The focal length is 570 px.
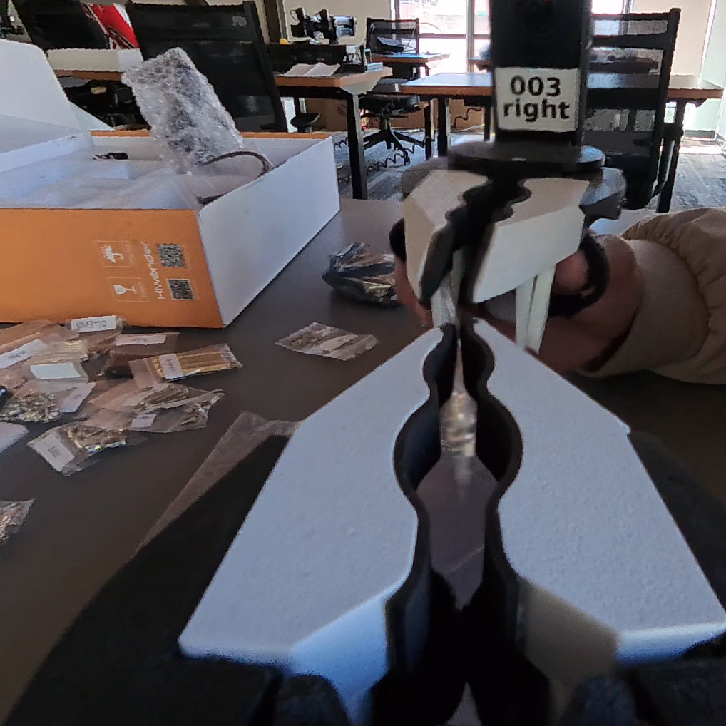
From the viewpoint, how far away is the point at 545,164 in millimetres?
237

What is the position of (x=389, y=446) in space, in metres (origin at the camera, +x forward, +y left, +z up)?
(0.093, -0.005, -0.014)

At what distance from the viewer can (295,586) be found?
72mm

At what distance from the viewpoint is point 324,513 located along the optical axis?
0.08 m

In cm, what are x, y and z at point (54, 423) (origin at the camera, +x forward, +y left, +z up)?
(35.9, 16.7, -3.5)

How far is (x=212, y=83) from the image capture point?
7.358 feet

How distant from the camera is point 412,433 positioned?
0.319ft

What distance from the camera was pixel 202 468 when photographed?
0.31 metres

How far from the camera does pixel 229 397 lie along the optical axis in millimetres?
365

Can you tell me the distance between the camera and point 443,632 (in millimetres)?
208

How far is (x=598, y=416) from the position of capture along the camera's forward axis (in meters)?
0.09
